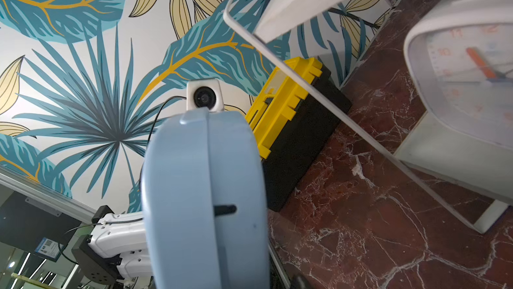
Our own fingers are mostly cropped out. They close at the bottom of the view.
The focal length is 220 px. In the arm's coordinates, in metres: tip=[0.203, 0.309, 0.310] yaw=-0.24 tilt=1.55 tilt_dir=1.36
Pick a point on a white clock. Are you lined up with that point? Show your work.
White clock: pixel (476, 47)
Where the gripper would land, going straight down: below the image
Gap right in the image ≈ 0.150 m
Gap up in the image ≈ 0.079 m
Image right, in the arm's axes = (cos(yaw), sin(yaw)) = (cos(-0.24), sin(-0.24)) = (0.971, -0.238)
Image up, in the arm's axes = (-sin(yaw), cos(yaw)) = (0.238, 0.971)
Move = gap right × image right + gap up × image up = 0.150 × (0.971, -0.238) + 0.079 × (0.238, 0.971) = (0.164, 0.041) m
Goal = tip + move = (0.203, 0.309) + (0.164, 0.041) = (0.367, 0.350) m
Distance to move = √(0.164² + 0.041²) = 0.169 m
Lined up (within 0.02 m)? 0.169 ≥ 0.02, so no
